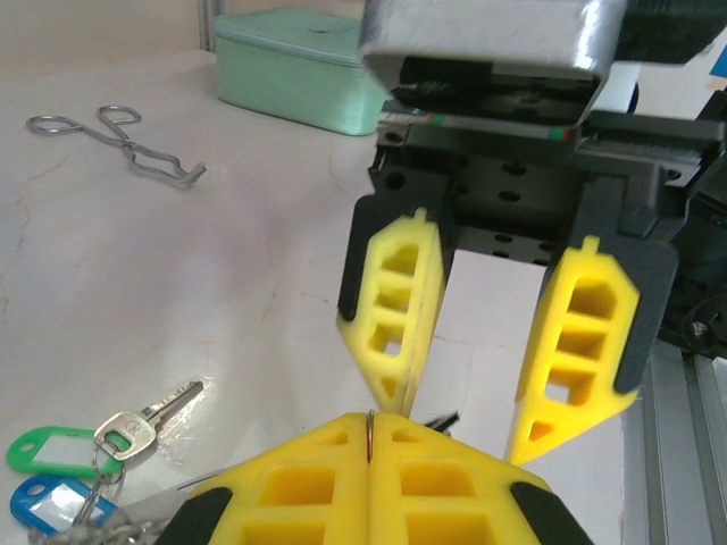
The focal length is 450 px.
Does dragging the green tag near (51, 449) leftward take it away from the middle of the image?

yes

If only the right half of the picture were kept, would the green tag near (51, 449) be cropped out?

yes

